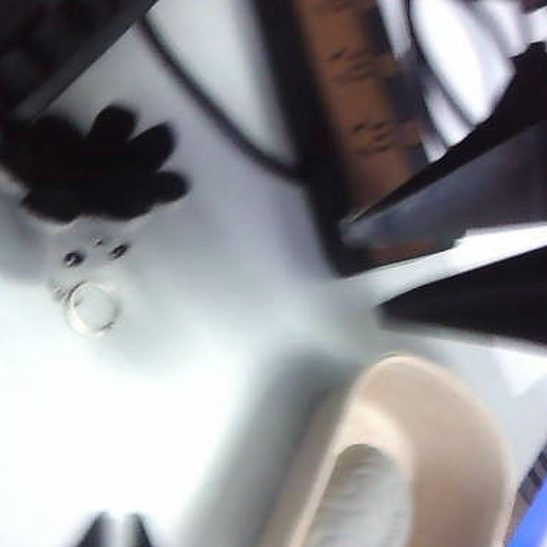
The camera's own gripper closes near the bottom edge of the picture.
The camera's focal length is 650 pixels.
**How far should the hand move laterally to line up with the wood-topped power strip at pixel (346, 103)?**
It comes to 9.5 cm to the right.

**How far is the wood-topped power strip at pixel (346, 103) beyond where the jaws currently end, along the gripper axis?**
About 28.8 cm, forward only.

